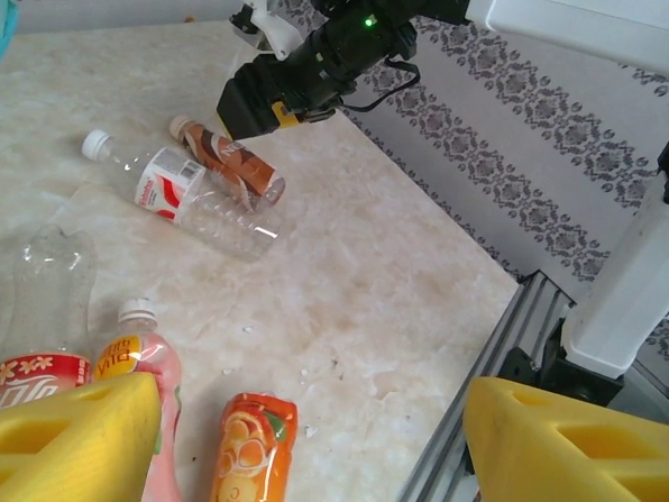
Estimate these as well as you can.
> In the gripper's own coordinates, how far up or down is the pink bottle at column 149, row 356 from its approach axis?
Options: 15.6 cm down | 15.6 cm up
15.6 cm down
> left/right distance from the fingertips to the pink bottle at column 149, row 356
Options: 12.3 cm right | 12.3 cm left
12.3 cm left
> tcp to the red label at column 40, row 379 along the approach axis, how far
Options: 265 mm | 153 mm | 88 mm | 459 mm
153 mm
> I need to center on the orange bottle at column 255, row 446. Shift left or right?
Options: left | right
left
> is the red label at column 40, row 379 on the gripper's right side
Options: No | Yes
No
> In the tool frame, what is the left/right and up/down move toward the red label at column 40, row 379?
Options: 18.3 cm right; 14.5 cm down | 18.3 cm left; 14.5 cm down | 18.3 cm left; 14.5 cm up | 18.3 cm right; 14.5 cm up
18.3 cm left; 14.5 cm down
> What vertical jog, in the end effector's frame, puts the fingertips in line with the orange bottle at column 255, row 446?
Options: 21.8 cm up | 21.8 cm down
21.8 cm down
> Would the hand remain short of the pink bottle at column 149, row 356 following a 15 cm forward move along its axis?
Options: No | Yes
Yes
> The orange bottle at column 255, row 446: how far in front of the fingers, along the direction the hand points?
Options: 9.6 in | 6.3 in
6.3 in
